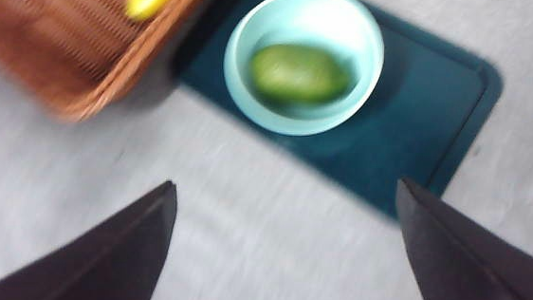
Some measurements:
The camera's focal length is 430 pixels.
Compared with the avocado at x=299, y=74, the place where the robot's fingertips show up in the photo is lower.
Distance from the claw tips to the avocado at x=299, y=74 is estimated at 21.4 cm.
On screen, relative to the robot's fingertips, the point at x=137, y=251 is lower.
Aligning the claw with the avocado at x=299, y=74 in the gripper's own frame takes 0.9 cm right and 3.6 cm down.
